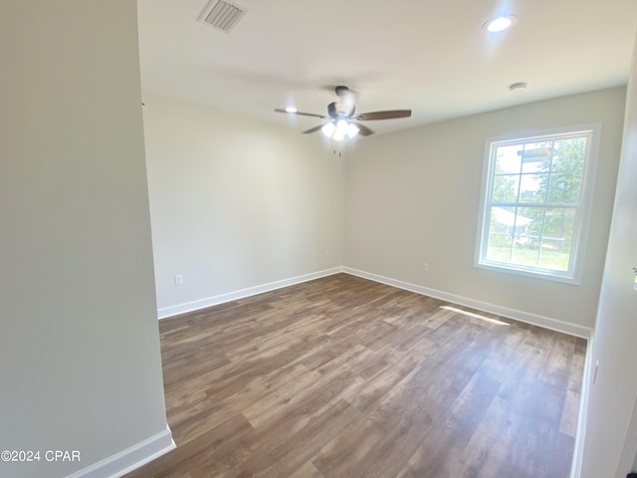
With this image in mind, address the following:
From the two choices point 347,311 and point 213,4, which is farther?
point 347,311

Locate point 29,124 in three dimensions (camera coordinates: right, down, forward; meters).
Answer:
(-1.20, -0.47, 1.09)

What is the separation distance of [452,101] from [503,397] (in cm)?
296

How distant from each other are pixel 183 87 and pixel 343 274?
394 centimetres

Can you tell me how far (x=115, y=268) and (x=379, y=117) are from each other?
2.41 metres

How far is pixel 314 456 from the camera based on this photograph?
1.54 m

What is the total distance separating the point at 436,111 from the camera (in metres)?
3.35

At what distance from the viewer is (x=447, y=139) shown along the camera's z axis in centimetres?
377

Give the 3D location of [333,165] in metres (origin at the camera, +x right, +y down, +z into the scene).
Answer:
(0.29, -1.39, 5.02)

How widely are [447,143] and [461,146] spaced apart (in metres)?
0.20

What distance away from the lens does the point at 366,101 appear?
3.07m

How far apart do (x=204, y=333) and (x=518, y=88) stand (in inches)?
162

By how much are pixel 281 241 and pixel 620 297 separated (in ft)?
12.4

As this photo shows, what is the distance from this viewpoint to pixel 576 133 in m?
2.83

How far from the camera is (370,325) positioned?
315 cm

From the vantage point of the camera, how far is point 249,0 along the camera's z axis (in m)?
1.51

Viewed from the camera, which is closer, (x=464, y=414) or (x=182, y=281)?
(x=464, y=414)

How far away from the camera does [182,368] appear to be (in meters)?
2.32

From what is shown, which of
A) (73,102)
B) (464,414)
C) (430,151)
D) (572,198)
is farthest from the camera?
(430,151)

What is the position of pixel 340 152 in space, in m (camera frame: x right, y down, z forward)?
(0.43, -1.67, 5.09)

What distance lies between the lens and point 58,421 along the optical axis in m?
1.26

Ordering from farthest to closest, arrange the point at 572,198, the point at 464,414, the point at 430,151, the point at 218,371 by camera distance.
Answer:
1. the point at 430,151
2. the point at 572,198
3. the point at 218,371
4. the point at 464,414

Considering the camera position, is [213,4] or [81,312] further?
[213,4]
